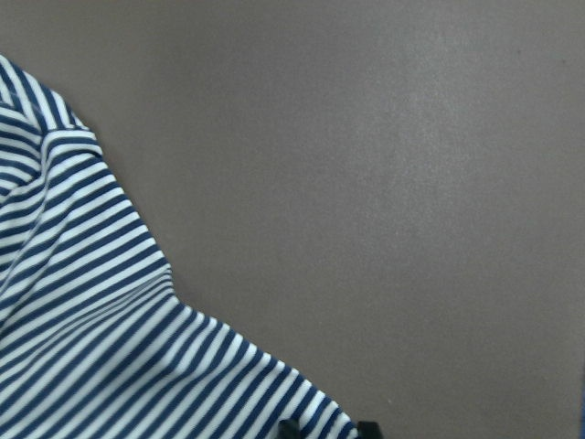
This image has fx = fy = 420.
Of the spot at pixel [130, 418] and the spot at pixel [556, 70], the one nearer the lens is the spot at pixel [130, 418].
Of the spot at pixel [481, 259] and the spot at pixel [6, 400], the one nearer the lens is the spot at pixel [6, 400].
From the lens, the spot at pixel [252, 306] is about 16.5 cm away.
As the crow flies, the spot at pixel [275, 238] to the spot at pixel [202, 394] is 6.4 cm.
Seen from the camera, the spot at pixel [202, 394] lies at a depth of 15.2 cm.
